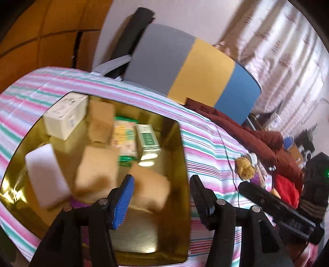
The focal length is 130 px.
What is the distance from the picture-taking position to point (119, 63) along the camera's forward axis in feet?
2.065

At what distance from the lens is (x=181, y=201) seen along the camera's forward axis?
0.177 meters

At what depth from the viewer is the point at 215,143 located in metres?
0.397

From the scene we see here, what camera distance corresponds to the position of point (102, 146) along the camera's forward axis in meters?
0.222

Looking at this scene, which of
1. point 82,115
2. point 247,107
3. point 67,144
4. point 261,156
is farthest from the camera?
point 247,107

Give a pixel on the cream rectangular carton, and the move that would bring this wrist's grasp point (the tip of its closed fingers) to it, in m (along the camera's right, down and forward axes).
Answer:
(65, 115), offset (-0.163, -0.081, 0.035)

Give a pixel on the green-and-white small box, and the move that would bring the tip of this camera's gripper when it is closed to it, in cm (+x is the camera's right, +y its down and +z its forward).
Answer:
(148, 142), offset (-2.4, -3.7, 10.5)

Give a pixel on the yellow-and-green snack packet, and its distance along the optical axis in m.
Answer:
(125, 140), 0.229 m

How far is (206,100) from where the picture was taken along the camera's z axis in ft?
3.002

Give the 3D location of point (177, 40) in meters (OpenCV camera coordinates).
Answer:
(0.116, -0.737, 0.687)

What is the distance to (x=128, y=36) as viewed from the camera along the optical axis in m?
0.711

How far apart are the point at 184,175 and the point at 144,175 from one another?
0.064 meters

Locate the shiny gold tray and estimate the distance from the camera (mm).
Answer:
(179, 172), 215 mm

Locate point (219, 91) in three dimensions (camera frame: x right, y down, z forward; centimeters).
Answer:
(45.6, -40.5, 86.6)

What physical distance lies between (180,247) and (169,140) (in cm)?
22.8

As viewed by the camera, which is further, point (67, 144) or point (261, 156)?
point (261, 156)

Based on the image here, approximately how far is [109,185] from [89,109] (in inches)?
6.24

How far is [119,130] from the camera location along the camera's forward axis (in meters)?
0.240

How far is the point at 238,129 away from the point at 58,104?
0.620 m

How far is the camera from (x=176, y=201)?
18.8 centimetres
